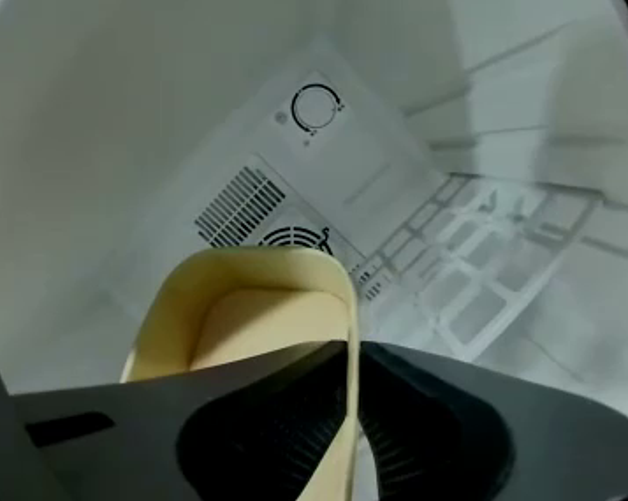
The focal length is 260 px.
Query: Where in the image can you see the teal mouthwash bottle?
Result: not in frame
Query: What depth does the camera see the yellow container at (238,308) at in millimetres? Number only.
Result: 160
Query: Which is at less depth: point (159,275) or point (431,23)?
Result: point (431,23)
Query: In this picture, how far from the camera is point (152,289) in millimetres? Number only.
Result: 279
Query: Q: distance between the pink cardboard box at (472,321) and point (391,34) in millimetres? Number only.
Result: can't see any pink cardboard box
